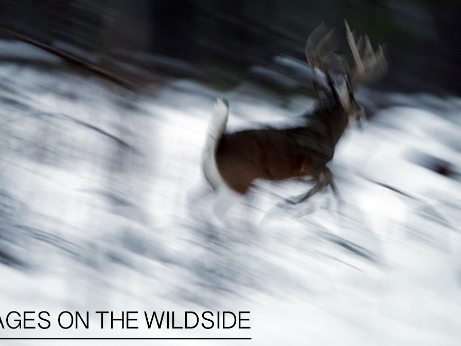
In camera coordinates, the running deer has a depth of 3.7 metres.
